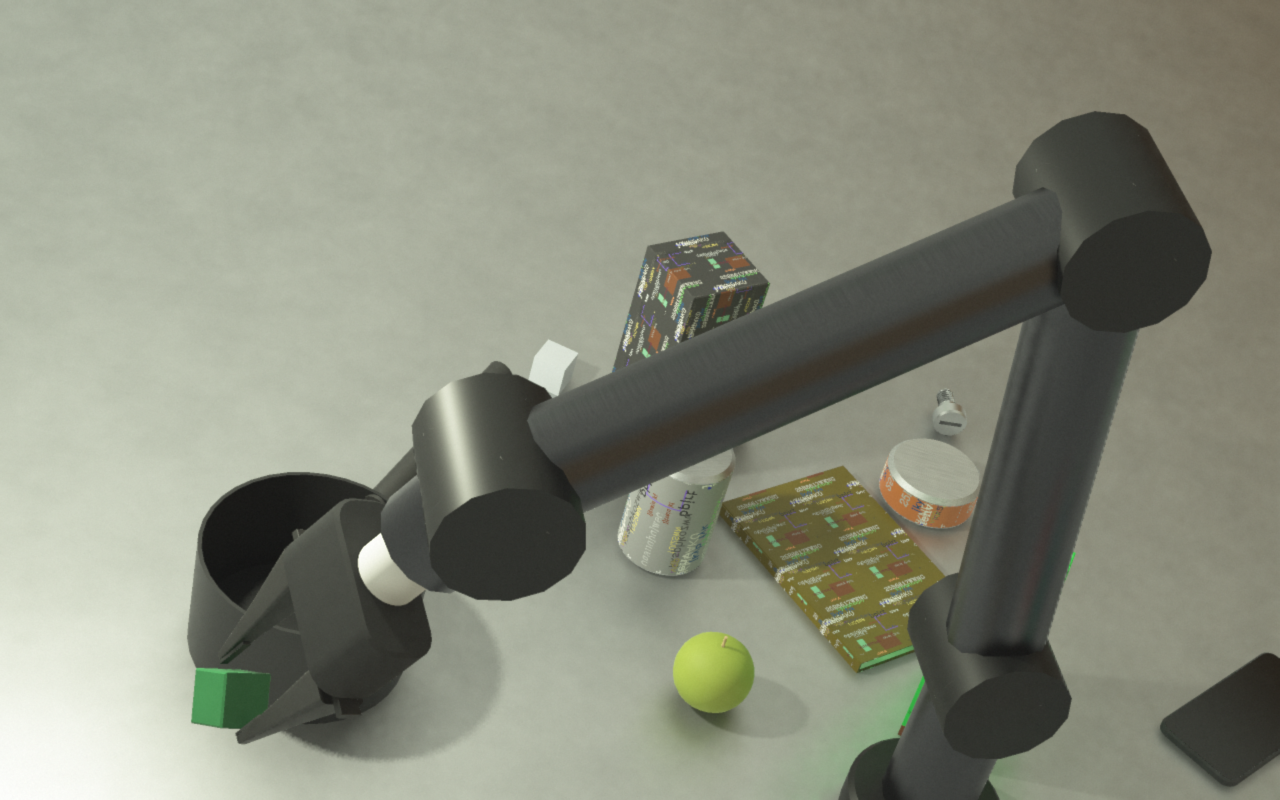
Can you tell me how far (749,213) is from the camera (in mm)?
2395

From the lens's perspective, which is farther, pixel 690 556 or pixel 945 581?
pixel 690 556

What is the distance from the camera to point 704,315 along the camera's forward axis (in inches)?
76.33

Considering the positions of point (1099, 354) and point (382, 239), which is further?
point (382, 239)

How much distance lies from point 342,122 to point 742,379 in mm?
1046

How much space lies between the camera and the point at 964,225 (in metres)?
1.439

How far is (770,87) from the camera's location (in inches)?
101.71

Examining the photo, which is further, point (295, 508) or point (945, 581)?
point (295, 508)

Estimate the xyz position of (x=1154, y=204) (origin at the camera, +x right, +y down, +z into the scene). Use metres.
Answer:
(0.296, -0.112, 1.398)

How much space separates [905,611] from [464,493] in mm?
707

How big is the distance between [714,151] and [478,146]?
249 millimetres

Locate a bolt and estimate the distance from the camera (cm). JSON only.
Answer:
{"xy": [948, 414], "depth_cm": 217.8}

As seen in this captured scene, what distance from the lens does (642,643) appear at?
1.909 metres

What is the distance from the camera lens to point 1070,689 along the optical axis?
1.979 m

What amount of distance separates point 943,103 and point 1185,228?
125.3 centimetres

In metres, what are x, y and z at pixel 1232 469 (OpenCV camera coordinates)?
(0.549, 0.064, 2.254)

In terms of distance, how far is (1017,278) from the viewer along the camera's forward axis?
1.419 metres

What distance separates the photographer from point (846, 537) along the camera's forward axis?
204.2cm
